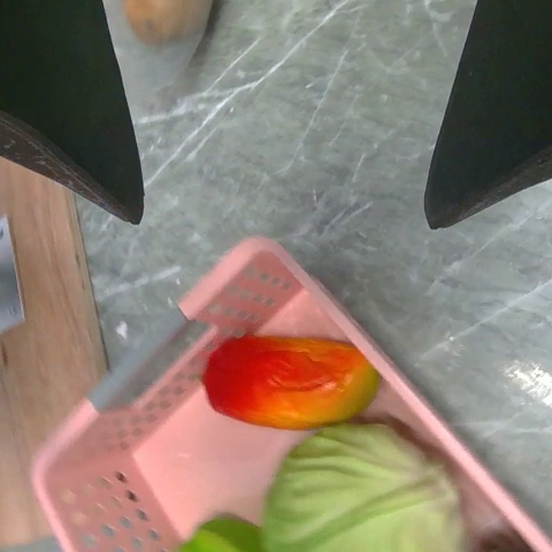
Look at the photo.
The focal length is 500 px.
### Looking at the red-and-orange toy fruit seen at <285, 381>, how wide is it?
Approx. 5.1 cm

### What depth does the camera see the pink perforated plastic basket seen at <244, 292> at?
Approx. 28.1 cm

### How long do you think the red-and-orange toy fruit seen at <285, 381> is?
Approx. 10.5 cm

